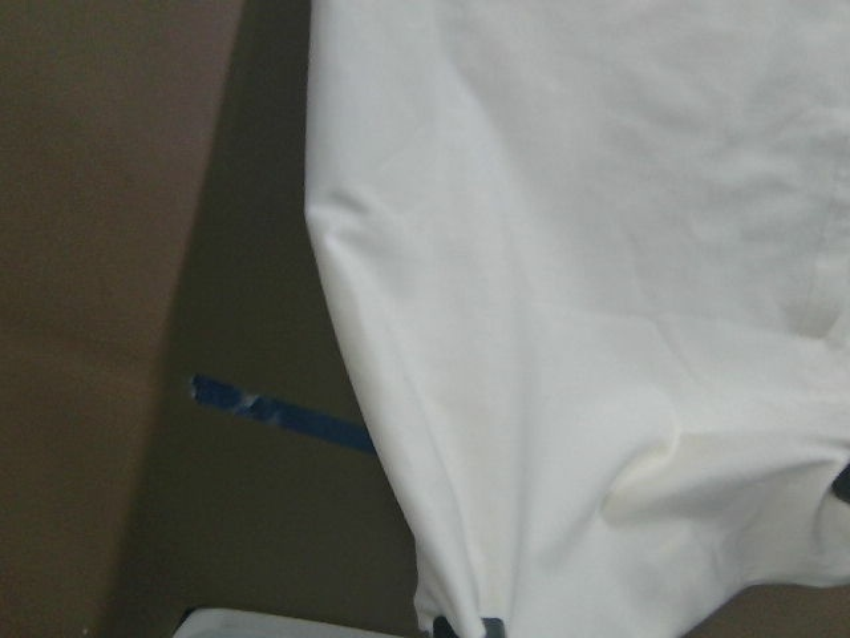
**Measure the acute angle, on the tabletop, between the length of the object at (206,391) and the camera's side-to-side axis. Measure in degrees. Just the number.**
23

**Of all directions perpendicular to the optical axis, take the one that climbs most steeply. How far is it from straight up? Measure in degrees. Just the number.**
71

